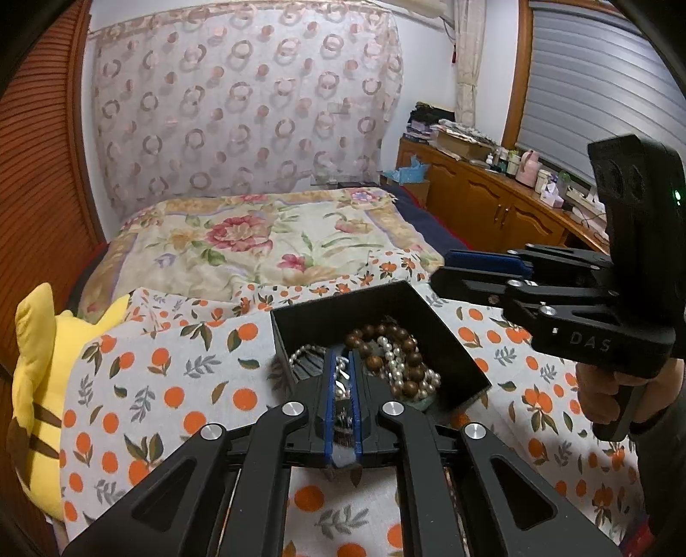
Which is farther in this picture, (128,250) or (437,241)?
(437,241)

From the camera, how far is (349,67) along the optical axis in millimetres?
1381

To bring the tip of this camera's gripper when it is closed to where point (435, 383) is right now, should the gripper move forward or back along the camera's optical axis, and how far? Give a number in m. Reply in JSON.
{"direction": "forward", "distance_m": 0.068}

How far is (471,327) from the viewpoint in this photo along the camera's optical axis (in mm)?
285

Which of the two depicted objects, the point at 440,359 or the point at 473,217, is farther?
the point at 473,217

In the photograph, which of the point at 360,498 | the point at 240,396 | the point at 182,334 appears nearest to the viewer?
the point at 360,498

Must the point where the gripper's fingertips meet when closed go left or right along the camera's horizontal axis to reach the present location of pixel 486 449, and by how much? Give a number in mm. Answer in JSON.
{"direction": "right", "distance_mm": 40}

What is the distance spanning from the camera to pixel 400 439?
68 millimetres

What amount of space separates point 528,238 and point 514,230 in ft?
0.321

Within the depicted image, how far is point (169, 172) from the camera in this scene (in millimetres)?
1426

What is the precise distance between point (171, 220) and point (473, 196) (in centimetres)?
163.4

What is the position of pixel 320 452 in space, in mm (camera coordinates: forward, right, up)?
(66, -6, -47)

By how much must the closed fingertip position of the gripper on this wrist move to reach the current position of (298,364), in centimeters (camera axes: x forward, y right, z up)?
(9.2, -3.8, -2.9)

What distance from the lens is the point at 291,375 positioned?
162mm

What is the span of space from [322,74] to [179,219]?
55.27 inches

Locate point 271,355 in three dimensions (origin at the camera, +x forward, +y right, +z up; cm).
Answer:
(23.1, -6.5, -5.9)

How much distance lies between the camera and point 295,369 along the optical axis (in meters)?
0.218

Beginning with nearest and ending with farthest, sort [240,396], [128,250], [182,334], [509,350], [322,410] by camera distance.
[322,410]
[240,396]
[182,334]
[509,350]
[128,250]

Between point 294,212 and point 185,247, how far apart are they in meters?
0.485

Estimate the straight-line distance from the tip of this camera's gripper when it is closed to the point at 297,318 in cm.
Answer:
8.8

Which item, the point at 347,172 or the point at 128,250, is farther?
the point at 347,172

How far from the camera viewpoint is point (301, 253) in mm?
860

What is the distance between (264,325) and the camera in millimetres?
256

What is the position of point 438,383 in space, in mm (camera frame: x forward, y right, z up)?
(198, 79, -76)

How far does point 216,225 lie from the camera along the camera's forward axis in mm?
962

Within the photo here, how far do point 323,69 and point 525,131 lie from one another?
1492mm

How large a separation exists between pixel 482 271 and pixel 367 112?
2038 millimetres
